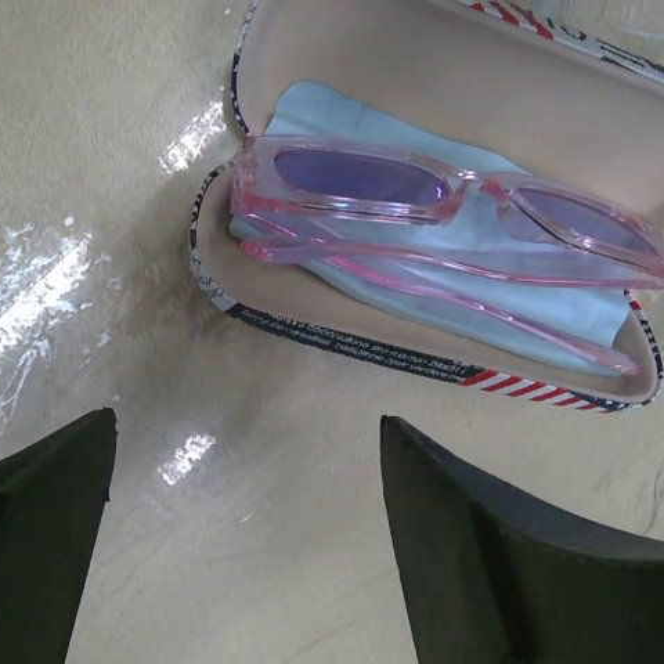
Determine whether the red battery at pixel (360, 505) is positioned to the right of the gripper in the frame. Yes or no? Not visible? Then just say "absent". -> absent
